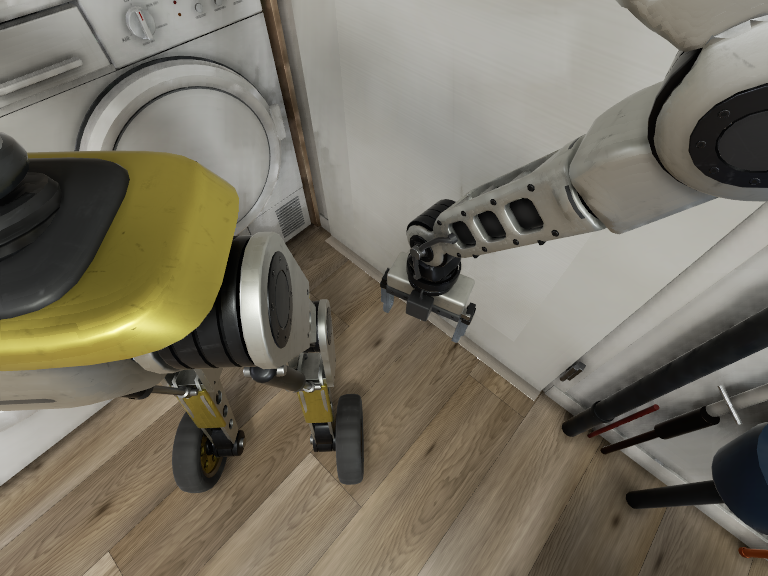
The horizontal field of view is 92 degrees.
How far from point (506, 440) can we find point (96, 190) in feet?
3.489

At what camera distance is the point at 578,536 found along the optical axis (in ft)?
2.994

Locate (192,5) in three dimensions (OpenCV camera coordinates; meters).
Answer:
(-0.377, -0.556, 0.733)

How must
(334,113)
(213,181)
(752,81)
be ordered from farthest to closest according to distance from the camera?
(334,113)
(213,181)
(752,81)

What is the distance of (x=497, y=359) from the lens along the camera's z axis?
44.89 inches

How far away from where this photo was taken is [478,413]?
3.508ft

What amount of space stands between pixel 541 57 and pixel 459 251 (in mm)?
351

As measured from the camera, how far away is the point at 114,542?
2.947ft

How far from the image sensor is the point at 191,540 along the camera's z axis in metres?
0.902

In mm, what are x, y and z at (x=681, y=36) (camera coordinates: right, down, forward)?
(114, -96, 143)

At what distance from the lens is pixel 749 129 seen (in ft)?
0.483

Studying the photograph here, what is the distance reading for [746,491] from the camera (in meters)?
0.574

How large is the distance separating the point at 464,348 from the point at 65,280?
1078 millimetres

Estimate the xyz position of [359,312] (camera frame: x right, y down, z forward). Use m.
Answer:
(-0.082, 0.082, 1.244)

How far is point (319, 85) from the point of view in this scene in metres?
0.892

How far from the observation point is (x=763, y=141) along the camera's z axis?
0.148 metres

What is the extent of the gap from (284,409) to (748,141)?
1.096 m

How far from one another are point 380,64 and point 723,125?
69.5 cm

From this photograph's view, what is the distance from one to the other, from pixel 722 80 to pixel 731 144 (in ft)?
0.091

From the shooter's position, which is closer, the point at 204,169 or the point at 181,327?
the point at 181,327

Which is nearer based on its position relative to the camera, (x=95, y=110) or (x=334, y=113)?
(x=95, y=110)

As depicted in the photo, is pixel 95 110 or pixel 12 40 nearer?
pixel 12 40

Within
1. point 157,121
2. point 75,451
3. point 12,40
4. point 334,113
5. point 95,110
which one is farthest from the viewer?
point 75,451
